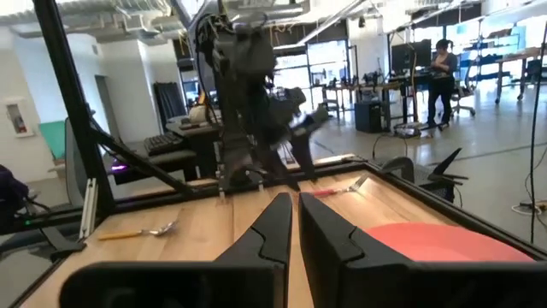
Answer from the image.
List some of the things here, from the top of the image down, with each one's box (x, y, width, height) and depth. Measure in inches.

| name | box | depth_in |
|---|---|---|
| black computer monitor | [391, 40, 41, 32] | 149.2 |
| black keyboard | [144, 133, 40, 24] | 44.8 |
| spoon with wooden handle | [98, 221, 78, 19] | 23.5 |
| red plate | [366, 223, 167, 39] | 17.2 |

